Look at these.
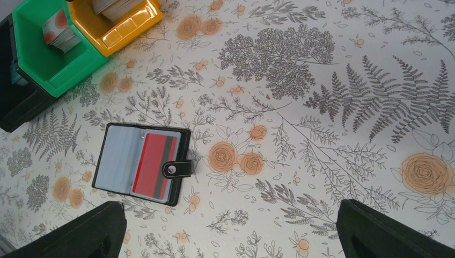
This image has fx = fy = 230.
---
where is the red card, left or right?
left

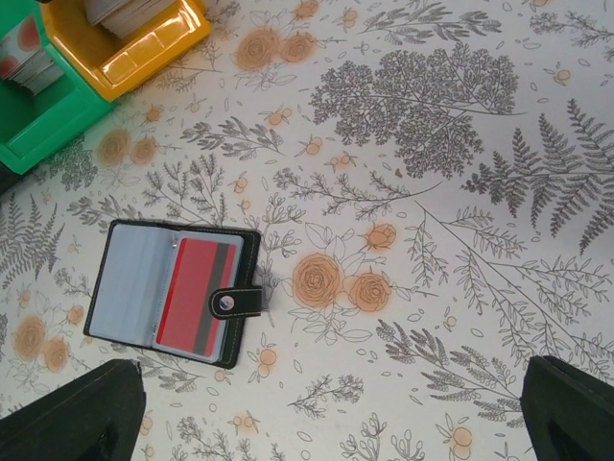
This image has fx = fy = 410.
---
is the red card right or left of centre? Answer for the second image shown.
left

